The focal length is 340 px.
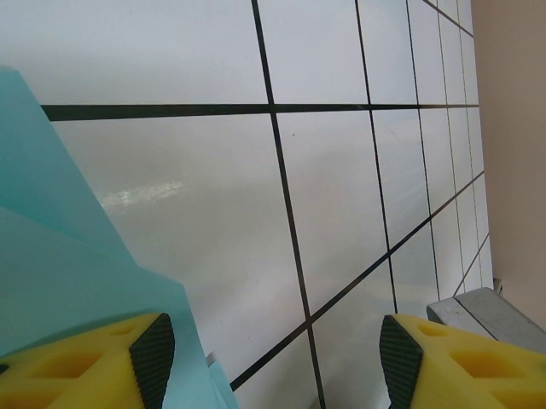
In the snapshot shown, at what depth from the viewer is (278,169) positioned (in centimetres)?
14.7

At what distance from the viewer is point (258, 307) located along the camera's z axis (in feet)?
0.44

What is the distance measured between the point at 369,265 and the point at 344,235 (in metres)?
0.04

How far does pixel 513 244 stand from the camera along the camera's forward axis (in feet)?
1.89

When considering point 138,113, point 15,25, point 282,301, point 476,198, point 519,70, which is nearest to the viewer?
point 15,25

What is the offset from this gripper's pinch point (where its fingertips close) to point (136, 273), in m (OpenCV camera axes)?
(-0.040, -0.015, 0.003)

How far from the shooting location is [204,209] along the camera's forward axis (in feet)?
0.38

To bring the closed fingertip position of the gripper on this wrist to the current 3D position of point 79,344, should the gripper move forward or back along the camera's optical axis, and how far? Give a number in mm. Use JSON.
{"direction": "back", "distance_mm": 21}

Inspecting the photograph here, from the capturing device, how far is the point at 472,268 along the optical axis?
0.43 meters

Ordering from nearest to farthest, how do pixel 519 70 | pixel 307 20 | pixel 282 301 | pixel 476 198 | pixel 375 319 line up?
1. pixel 282 301
2. pixel 307 20
3. pixel 375 319
4. pixel 476 198
5. pixel 519 70

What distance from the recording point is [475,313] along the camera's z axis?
11.1 cm

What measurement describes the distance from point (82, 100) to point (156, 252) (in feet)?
0.15

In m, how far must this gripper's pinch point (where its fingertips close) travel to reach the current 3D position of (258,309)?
0.04

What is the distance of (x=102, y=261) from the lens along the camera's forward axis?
90mm

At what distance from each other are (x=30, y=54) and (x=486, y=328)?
0.15m

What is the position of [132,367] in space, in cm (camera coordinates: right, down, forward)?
(-3.0, 3.4, 7.2)

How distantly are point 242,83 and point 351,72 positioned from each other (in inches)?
3.81

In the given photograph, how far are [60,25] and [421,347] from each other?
4.53 inches

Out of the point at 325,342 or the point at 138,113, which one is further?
the point at 325,342

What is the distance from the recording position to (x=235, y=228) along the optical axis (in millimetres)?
127

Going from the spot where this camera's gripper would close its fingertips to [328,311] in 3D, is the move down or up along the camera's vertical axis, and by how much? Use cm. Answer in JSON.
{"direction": "down", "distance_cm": 2.0}

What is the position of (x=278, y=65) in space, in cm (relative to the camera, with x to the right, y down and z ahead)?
(0.3, -6.3, 15.0)

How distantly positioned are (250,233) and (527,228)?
608mm

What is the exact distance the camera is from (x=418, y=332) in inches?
3.05

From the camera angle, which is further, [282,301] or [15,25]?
[282,301]

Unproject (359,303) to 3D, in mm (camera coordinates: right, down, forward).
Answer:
(52, 58, 199)
